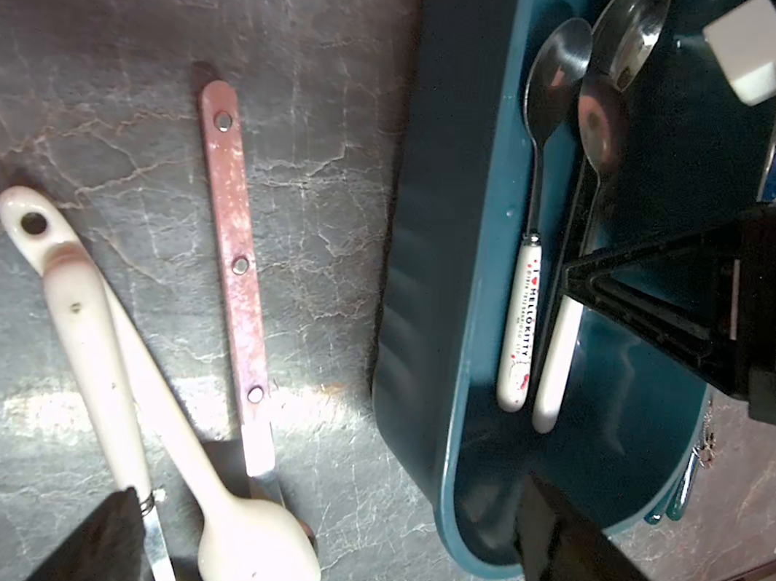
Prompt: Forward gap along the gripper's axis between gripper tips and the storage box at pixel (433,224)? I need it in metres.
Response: 0.092 metres

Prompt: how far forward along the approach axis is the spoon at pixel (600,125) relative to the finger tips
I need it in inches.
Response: 6.7 inches

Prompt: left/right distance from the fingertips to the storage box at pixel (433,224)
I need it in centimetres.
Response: right: 3.5 centimetres

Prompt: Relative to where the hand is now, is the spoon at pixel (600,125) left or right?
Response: right

